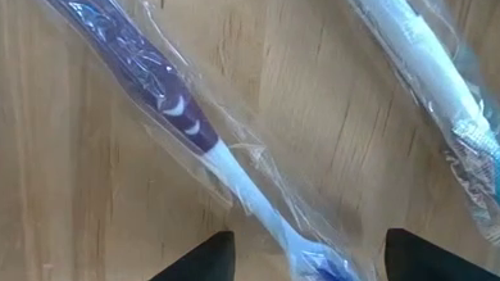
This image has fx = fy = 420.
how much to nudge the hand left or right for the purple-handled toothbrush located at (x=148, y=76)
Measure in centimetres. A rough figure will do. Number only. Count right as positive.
-4

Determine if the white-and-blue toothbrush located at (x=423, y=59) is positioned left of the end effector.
no

